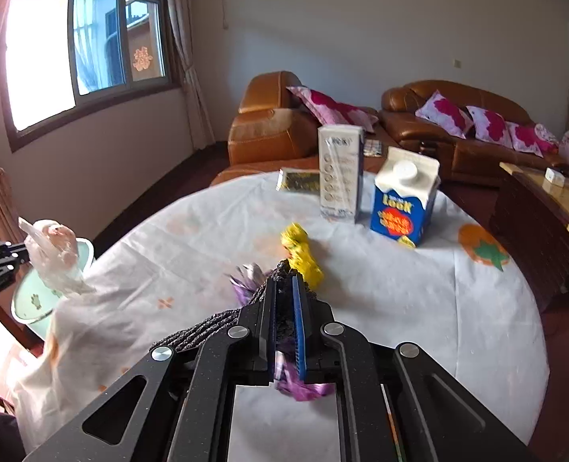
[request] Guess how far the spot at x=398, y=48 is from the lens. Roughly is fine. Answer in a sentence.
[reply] The spot at x=398, y=48 is at a depth of 1.84 meters.
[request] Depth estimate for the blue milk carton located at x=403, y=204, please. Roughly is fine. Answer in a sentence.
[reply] The blue milk carton located at x=403, y=204 appears at a camera distance of 0.27 meters.
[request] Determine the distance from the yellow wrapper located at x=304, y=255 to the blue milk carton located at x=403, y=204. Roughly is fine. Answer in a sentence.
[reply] The distance separating the yellow wrapper located at x=304, y=255 and the blue milk carton located at x=403, y=204 is roughly 0.14 meters.
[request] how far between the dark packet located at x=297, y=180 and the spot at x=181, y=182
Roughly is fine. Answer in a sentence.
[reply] The distance of the dark packet located at x=297, y=180 from the spot at x=181, y=182 is about 2.04 meters.
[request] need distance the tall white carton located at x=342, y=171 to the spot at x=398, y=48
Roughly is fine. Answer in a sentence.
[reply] The distance separating the tall white carton located at x=342, y=171 and the spot at x=398, y=48 is roughly 2.62 meters.
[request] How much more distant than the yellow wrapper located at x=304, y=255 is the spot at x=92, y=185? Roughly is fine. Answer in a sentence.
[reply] The range offset of the spot at x=92, y=185 beyond the yellow wrapper located at x=304, y=255 is 0.97 meters.
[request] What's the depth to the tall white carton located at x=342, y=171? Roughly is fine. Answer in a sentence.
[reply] The range from the camera to the tall white carton located at x=342, y=171 is 0.31 meters.
